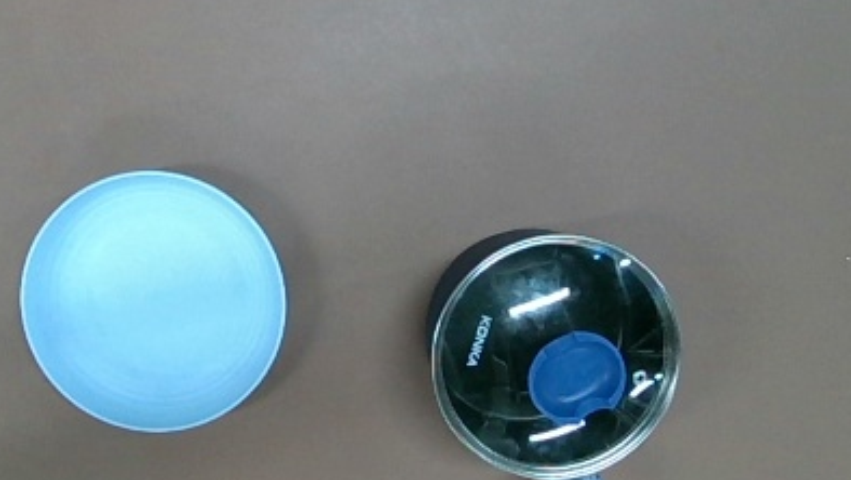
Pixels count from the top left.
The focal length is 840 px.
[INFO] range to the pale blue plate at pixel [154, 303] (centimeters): 62.1
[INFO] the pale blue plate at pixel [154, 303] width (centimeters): 19.2
